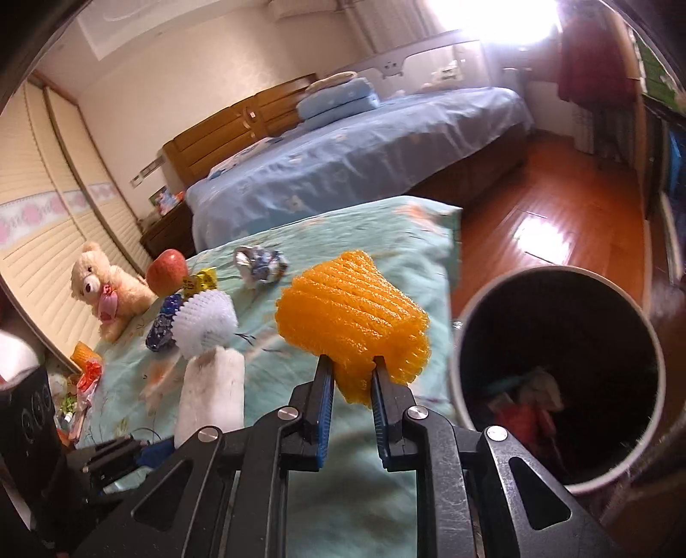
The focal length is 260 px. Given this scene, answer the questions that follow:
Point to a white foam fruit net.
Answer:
(205, 322)

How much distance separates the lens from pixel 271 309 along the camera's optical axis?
0.898 ft

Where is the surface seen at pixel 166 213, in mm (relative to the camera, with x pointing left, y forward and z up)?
(1562, 1800, 700)

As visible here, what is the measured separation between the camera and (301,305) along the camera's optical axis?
0.422ft

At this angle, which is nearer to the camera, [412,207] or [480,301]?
[480,301]

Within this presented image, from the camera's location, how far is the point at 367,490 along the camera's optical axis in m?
0.114

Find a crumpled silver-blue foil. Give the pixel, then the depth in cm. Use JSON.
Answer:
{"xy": [260, 264], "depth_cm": 29.3}

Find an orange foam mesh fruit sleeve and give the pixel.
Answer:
(352,309)

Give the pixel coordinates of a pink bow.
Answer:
[107, 287]

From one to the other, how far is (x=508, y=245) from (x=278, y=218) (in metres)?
0.831

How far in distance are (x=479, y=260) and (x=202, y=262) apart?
868 mm

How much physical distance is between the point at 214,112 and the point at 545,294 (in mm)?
2822

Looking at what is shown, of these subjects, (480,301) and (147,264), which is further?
(147,264)

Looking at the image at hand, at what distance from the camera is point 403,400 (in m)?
0.085

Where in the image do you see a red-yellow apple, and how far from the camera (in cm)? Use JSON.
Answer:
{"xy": [167, 265], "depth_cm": 39.0}

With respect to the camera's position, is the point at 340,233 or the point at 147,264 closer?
the point at 340,233

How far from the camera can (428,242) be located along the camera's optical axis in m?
0.274

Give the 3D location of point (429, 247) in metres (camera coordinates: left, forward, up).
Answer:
(-0.086, 0.268, 0.050)

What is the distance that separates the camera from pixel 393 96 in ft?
5.877

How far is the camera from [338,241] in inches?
12.44

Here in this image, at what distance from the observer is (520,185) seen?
1.119 m

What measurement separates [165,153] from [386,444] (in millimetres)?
2706
